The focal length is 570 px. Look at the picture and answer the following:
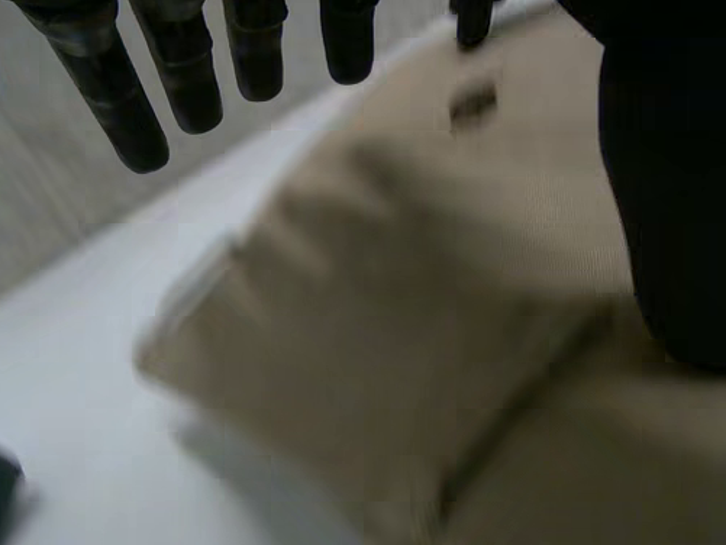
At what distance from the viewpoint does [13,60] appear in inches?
21.26

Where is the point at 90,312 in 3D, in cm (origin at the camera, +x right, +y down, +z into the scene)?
(-19.3, 2.8, 40.1)

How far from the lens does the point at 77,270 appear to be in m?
0.52

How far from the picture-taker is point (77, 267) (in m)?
0.53

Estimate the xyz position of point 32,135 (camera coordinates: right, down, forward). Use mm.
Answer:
(-321, -133, 557)

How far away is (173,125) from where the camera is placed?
24.85 inches

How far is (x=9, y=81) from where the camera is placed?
0.54 m

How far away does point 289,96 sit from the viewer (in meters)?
0.71

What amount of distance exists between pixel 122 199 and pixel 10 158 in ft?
0.35

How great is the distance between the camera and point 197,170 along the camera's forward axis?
0.66 m

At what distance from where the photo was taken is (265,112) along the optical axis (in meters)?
0.70

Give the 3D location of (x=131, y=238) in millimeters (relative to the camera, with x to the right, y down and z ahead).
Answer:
(-216, -31, 531)

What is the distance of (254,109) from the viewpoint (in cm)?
68.6
